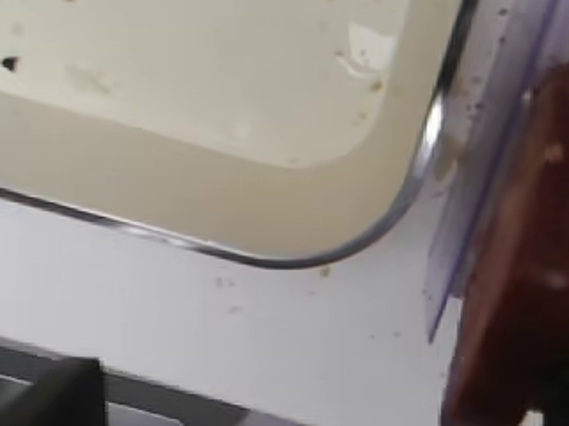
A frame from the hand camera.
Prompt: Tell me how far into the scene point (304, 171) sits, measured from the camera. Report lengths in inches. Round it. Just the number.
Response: 7

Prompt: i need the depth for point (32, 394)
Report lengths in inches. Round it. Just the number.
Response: 4

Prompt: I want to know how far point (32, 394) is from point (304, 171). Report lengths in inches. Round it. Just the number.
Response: 4

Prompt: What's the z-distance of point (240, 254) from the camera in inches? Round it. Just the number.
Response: 7

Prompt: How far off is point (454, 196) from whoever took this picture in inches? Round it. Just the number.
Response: 7

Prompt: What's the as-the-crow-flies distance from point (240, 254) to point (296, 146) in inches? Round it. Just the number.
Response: 1

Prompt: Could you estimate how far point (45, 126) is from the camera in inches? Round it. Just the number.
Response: 7

